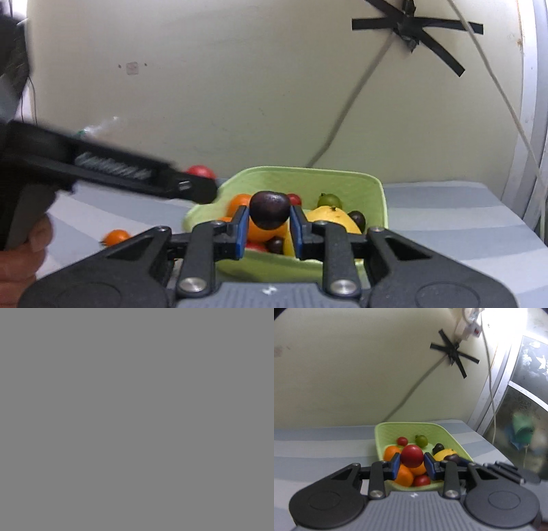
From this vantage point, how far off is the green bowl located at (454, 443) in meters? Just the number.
0.288

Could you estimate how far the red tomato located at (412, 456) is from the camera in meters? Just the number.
0.144

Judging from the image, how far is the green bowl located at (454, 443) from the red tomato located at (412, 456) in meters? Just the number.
0.172

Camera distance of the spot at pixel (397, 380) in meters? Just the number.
0.334

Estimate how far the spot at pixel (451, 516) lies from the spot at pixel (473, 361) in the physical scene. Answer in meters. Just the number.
0.501

